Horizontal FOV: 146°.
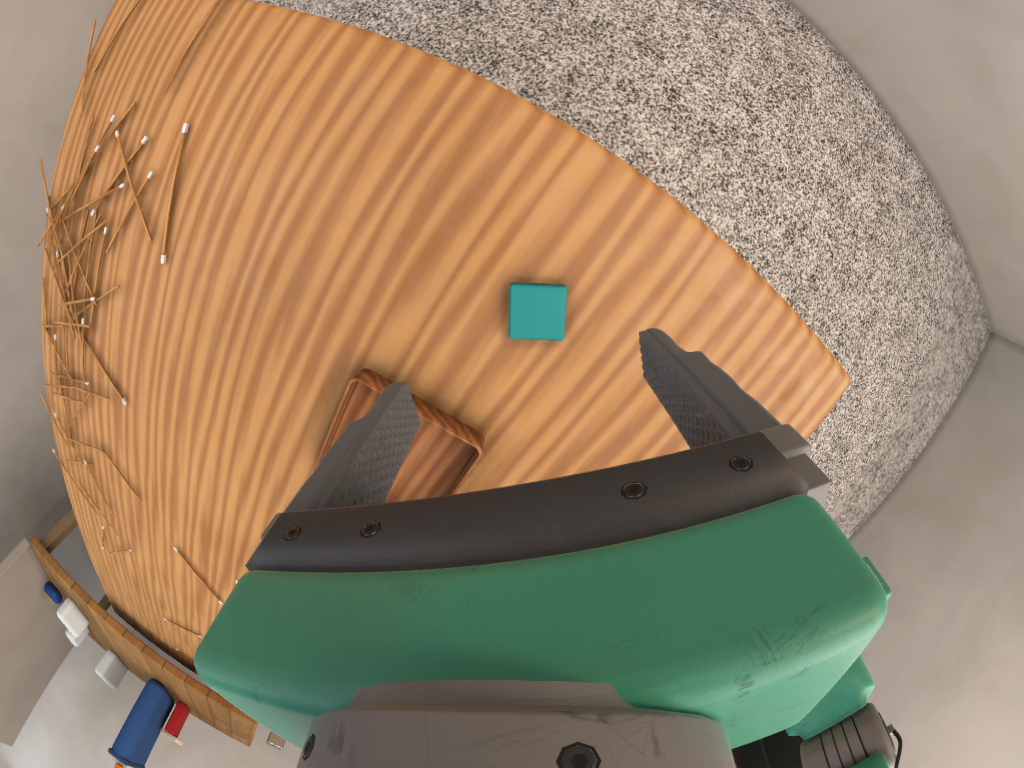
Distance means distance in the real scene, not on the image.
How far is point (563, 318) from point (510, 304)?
0.150ft

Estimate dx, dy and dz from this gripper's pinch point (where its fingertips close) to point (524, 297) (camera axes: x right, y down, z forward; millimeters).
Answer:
(4, -69, 138)

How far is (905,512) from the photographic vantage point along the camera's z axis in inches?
45.96

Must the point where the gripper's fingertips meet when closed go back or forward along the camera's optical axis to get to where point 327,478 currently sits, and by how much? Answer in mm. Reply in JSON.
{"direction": "back", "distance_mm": 71}

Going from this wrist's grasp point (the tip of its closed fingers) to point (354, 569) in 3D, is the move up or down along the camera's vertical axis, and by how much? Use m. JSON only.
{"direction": "down", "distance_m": 0.035}

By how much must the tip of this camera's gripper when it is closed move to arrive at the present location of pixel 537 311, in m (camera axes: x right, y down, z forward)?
(0.015, -0.058, 0.143)

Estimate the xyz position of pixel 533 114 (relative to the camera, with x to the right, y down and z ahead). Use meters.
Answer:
(0.017, -0.218, 0.274)

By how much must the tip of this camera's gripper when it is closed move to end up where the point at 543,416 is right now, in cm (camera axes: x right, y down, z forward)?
(2.4, 3.3, 19.5)

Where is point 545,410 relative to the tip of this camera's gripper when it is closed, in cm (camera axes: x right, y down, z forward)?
(2.6, 2.7, 19.2)

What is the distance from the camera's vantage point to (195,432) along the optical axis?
0.414m

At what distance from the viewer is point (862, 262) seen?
930 millimetres

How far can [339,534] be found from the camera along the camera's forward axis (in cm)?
7.2

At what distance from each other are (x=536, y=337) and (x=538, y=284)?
4.5 cm

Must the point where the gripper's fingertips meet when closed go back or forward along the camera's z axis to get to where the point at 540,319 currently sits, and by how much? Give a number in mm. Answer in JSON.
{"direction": "forward", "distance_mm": 145}

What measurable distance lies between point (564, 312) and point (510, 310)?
0.147 ft

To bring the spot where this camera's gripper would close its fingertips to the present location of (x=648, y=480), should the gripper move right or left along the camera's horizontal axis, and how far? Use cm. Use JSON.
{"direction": "right", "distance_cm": 1.8}

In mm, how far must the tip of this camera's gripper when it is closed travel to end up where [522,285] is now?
156

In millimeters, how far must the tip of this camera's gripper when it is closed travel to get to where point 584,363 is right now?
183

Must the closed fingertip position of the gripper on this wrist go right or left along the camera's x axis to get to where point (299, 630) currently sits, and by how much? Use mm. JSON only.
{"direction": "left", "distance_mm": 40}

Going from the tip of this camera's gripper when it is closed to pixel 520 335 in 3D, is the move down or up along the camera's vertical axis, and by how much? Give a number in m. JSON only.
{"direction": "up", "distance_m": 0.039}
